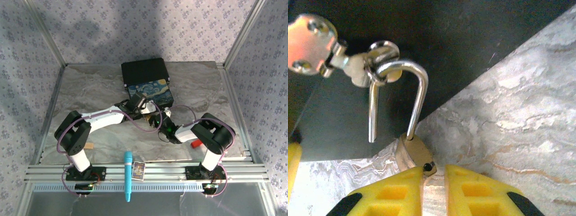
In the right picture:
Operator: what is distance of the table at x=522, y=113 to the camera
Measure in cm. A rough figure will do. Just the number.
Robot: 8
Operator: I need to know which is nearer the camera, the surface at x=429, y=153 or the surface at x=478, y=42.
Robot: surface at x=478, y=42
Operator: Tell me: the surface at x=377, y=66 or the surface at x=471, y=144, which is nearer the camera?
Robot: surface at x=377, y=66
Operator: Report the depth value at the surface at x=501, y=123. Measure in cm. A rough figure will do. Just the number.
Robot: 9
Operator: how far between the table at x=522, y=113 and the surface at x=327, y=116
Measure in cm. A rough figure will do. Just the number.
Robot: 9
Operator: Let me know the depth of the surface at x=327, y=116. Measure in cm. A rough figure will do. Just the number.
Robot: 8
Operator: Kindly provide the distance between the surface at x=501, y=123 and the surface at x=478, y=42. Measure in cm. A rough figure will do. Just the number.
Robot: 4
